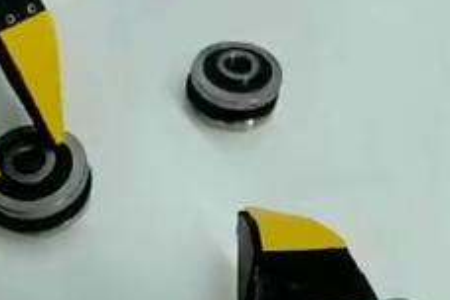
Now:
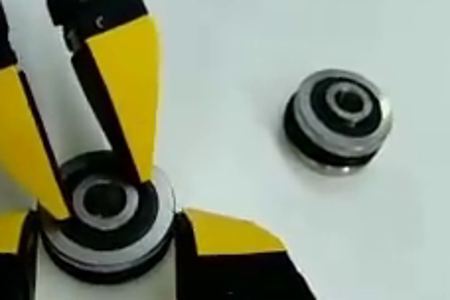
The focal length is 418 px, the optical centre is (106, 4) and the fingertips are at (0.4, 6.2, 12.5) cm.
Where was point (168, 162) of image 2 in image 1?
[82, 132]
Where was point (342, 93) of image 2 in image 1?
[231, 59]
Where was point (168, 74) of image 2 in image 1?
[67, 56]
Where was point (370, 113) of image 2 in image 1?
[258, 72]
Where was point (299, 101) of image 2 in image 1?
[194, 71]
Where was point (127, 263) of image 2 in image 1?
[51, 210]
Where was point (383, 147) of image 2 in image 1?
[279, 99]
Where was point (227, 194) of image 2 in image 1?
[140, 152]
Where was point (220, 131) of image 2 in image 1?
[130, 103]
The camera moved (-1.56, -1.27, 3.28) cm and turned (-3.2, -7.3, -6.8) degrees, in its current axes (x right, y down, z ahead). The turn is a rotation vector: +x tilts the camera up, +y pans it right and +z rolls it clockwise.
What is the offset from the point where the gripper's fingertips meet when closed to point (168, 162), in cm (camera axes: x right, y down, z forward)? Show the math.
Same point in image 1: (82, 132)
Lens distortion: too large to triangulate
Depth by eye ≈ 14.5 cm
Right of the camera ≈ 2.3 cm
Down from the camera ≈ 5.8 cm
From the fingertips = (right, down, depth) − fingertips = (2.3, 5.8, 14.5) − (0.4, 6.2, 12.5) = (1.9, -0.4, 2.0) cm
Would the fingertips close on that exact spot? no
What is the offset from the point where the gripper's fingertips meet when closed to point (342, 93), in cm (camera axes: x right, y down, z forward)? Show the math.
Same point in image 1: (231, 59)
Lens distortion: too large to triangulate
Depth by eye ≈ 13.9 cm
Right of the camera ≈ 9.0 cm
Down from the camera ≈ 3.4 cm
From the fingertips = (right, down, depth) − fingertips = (9.0, 3.4, 13.9) − (0.4, 6.2, 12.5) = (8.6, -2.8, 1.4) cm
Would the fingertips close on that exact spot? no
